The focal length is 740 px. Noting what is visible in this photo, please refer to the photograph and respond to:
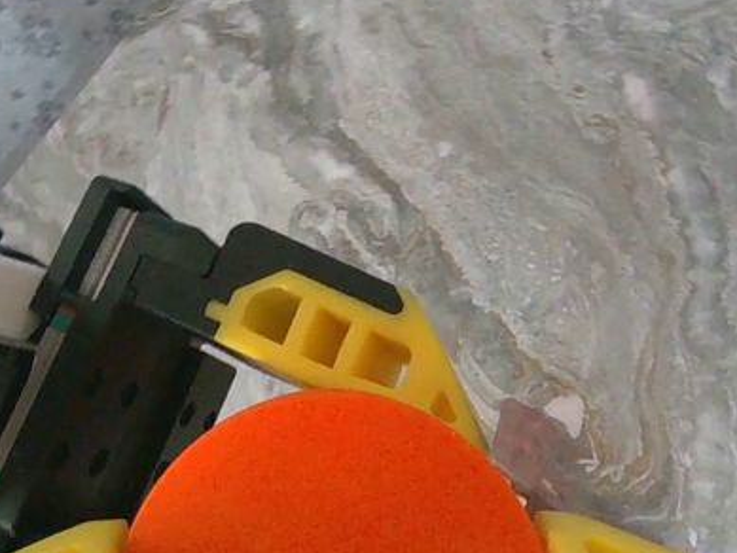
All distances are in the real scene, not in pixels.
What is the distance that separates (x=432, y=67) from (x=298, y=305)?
14.58 inches

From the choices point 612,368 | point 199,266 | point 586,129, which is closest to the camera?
point 199,266

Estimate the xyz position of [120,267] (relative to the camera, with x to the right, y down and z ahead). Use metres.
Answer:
(-0.052, -0.002, 0.151)

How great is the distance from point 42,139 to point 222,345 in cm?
60.8

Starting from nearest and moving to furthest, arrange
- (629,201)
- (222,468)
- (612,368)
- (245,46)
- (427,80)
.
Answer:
(222,468) → (612,368) → (629,201) → (427,80) → (245,46)

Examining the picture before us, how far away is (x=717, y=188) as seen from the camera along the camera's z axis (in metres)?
0.382

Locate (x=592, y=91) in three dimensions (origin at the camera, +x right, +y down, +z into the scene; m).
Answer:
(0.127, -0.106, 0.433)

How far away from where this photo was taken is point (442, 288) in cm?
43.2

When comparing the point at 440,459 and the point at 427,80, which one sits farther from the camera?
the point at 427,80

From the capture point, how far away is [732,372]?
350mm

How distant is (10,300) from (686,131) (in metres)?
0.359

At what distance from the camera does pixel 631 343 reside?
0.375m

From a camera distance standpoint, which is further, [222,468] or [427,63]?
[427,63]

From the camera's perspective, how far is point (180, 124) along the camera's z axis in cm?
58.9

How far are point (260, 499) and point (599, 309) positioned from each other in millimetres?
333

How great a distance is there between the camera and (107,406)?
0.158m

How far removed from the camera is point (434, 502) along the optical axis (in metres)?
0.081

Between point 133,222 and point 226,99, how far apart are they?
444 mm

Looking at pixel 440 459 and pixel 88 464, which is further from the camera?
pixel 88 464

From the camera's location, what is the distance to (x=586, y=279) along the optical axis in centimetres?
39.6

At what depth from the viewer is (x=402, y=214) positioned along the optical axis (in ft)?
1.518

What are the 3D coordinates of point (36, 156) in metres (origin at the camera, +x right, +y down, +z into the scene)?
(-0.309, -0.112, 0.670)

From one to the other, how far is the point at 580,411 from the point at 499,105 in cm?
19.3
